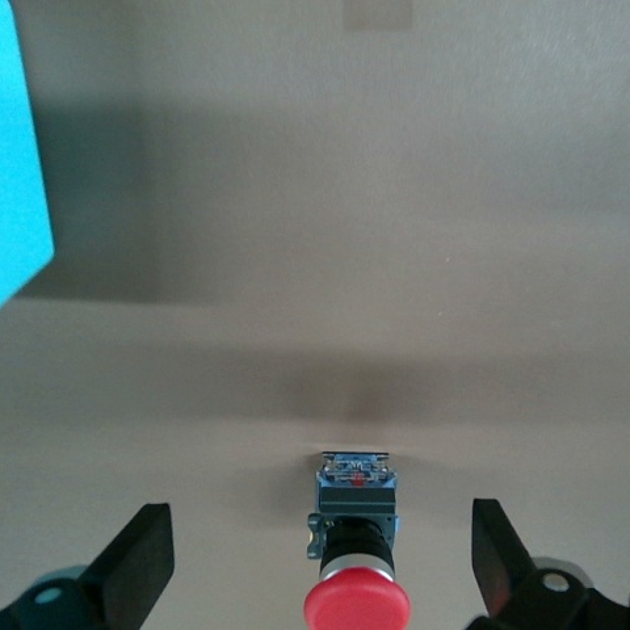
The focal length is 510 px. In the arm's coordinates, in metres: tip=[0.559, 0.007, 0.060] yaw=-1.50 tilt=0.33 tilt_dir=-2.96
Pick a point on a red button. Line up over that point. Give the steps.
Red button: pixel (357, 600)
Spot straight below the gripper: (327, 393)
Offset right in the image ~ 0.010 m
Offset up in the image ~ -0.039 m
Image right, in the arm's axes = (cos(yaw), sin(yaw)) = (cos(-1.50), sin(-1.50)) = (0.071, -0.997)
Image up, in the arm's axes = (-sin(yaw), cos(yaw)) = (0.997, 0.071)
Move = offset right * image right + offset up * image up = 0.010 * (0.071, -0.997) + (-0.039) * (0.997, 0.071) = (-0.038, -0.013) m
New position = tip + move = (0.559, 0.007) + (-0.038, -0.013) = (0.521, -0.006) m
Distance to move = sqrt((-0.038)**2 + (-0.013)**2) = 0.040 m
Already lined up (within 0.02 m)? 0.040 >= 0.02, so no
